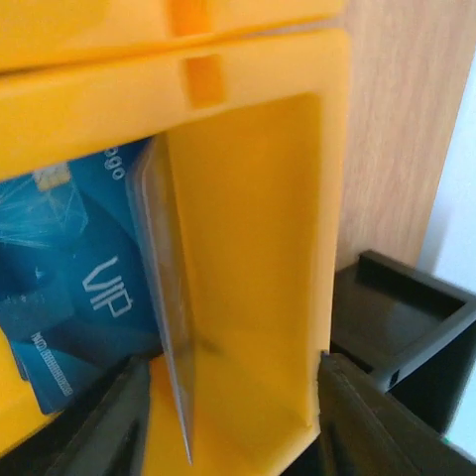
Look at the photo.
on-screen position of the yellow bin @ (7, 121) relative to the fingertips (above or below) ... Above
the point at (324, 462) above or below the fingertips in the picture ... Below
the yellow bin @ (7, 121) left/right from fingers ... Left by 2.4 centimeters
